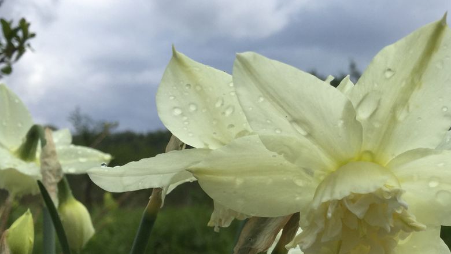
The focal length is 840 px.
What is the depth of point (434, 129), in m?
0.233
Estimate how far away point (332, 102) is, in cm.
22.7
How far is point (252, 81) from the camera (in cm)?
22.3
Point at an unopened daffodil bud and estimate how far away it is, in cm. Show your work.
Position in the image: (74, 218)
Endpoints: (62, 179), (82, 249)
Apparent size = √((82 - 62)² + (249 - 179)²) = 73 px
True size ≈ 3.2 cm
Depth = focal length × true size / apparent size = 840 × 3.2 / 73 = 36.8 cm
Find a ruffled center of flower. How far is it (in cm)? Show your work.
Position in the image: (355, 217)
Endpoints: (303, 250), (401, 189)
Apparent size = √((401 - 303)² + (250 - 189)²) = 115 px
True size ≈ 3.1 cm
Depth = focal length × true size / apparent size = 840 × 3.1 / 115 = 22.6 cm
